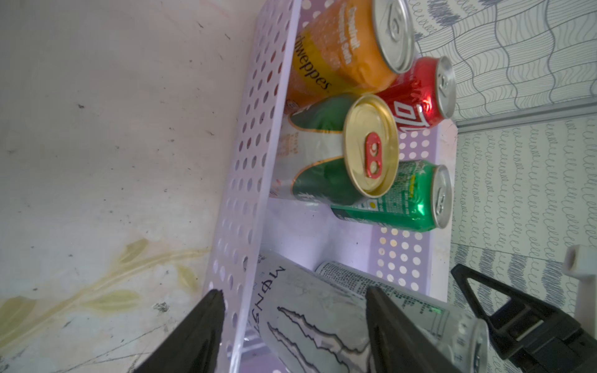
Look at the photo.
Question: Estimate the camera's range to point [138, 120]. Measure in inches. Number only.
Answer: 5.8

Question: Estimate the camera's range to point [246, 315]. Measure in inches. Number only.
Answer: 4.2

Question: Estimate the camera's range to point [152, 241]. Measure in inches. Number only.
Answer: 5.9

Question: Estimate the camera's range to point [534, 267]. Measure in inches. Number only.
Answer: 19.8

